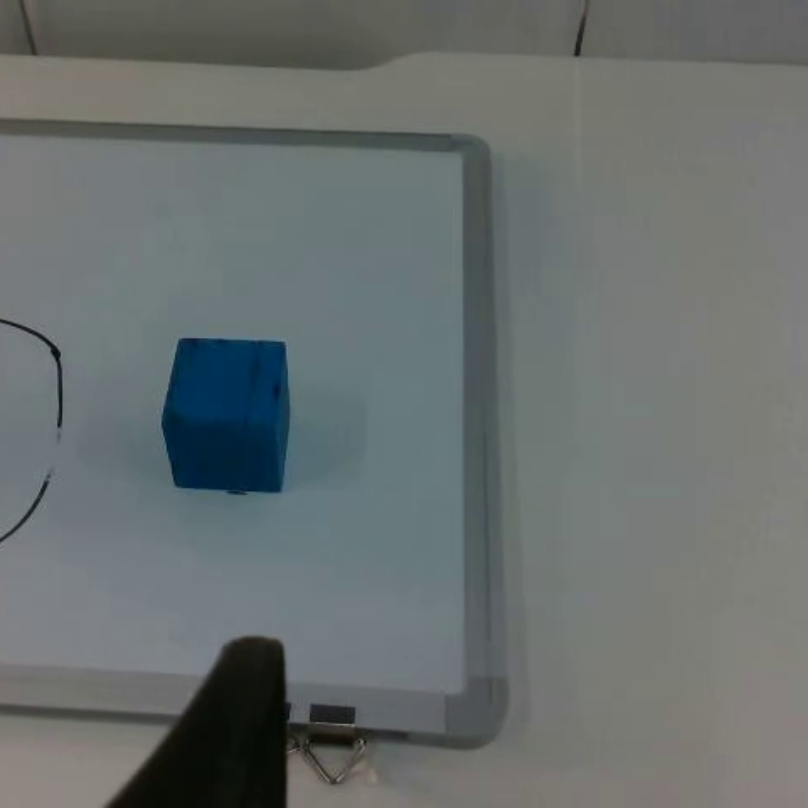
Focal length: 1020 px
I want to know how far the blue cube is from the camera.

435 millimeters

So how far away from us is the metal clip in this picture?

403 millimeters

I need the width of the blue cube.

55 millimeters

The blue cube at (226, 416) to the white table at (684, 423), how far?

228 millimeters

